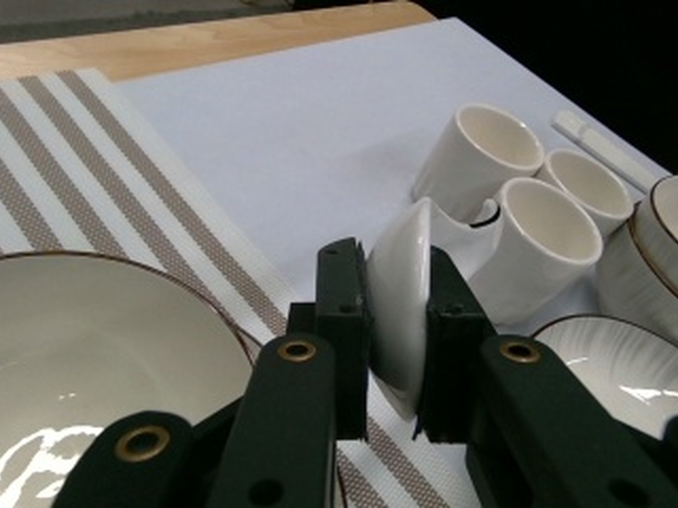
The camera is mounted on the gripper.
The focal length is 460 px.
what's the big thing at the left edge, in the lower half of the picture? a large white bowl with a brown rim
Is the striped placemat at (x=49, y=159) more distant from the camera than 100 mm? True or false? True.
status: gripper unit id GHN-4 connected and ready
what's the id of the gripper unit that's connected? GHN-4
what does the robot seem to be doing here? it seems to be handling a piece of white tableware while setting or tidying a table.
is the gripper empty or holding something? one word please holding
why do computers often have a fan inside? the fan moves air over hot parts like the processor so they don't overheat.
